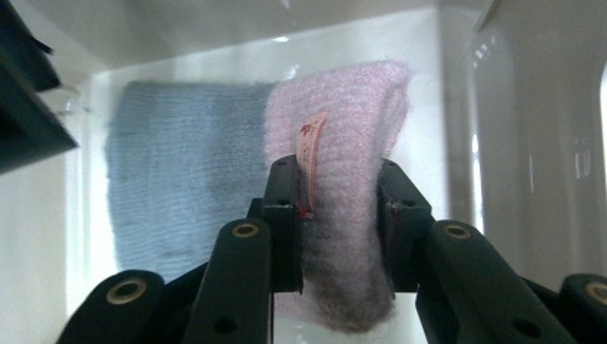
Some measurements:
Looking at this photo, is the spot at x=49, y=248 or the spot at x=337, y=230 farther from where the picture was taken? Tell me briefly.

I think the spot at x=49, y=248.

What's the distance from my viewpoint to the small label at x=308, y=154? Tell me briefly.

9.4 cm or so.

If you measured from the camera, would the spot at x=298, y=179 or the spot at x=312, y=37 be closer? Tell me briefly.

The closer one is the spot at x=298, y=179.

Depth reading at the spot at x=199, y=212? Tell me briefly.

I'd estimate 12.6 cm.

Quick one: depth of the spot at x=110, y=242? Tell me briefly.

Estimated at 18.6 cm.

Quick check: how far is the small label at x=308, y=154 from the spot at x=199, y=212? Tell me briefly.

My estimate is 5.8 cm.

